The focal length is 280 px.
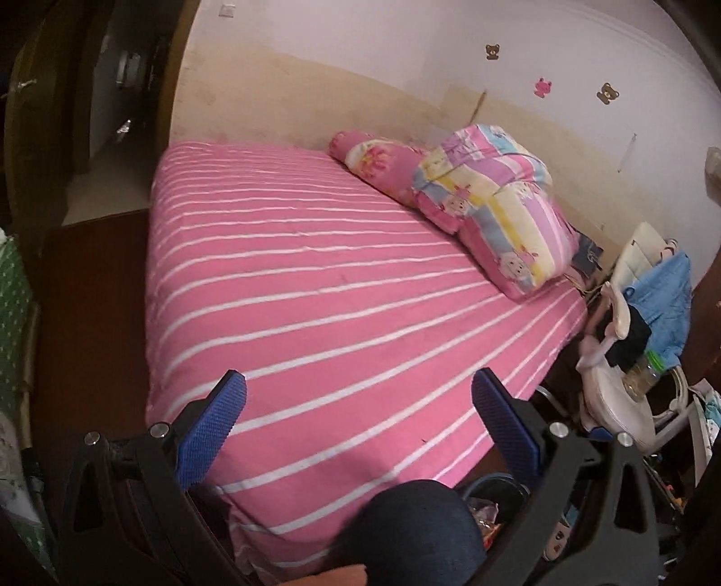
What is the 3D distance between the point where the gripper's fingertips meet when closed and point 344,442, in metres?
0.241

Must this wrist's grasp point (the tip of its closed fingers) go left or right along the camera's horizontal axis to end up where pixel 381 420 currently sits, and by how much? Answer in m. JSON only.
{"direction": "right", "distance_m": 0.031}

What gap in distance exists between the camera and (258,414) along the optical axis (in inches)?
11.86

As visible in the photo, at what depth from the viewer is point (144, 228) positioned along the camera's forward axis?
1.306 metres

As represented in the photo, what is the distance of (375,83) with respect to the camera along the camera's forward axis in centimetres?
156.6

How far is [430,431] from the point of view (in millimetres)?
375

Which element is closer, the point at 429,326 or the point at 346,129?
the point at 429,326

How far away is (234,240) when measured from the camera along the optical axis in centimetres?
54.2

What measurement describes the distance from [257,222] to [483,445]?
69.5 centimetres

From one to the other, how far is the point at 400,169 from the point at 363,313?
0.767 m

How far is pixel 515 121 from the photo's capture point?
61.10 inches

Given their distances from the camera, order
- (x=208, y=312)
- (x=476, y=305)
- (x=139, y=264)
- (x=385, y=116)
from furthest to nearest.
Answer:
(x=385, y=116) → (x=139, y=264) → (x=476, y=305) → (x=208, y=312)

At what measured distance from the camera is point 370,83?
5.086 ft

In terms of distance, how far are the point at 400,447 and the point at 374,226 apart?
2.068 ft

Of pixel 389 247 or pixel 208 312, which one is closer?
pixel 208 312

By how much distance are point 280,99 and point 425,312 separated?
1.575 metres

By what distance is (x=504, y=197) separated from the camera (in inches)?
29.14

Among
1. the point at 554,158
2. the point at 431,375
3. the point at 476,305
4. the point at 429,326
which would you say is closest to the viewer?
the point at 431,375

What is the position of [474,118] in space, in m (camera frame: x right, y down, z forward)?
(0.945, -1.426, 1.797)

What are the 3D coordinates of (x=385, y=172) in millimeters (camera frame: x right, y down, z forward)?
(109, -496, 1067)

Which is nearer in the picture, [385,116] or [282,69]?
[282,69]

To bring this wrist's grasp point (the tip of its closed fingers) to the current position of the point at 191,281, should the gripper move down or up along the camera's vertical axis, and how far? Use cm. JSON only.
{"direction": "up", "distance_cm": 5.4}

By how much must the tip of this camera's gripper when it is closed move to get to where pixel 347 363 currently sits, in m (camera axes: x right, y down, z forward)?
(-0.017, 0.071, 0.279)

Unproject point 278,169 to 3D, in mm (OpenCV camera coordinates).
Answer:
(-310, -476, 964)

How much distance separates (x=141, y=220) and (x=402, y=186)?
5.311 ft

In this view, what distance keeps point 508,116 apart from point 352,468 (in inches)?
91.84

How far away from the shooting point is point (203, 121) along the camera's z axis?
117.4 cm
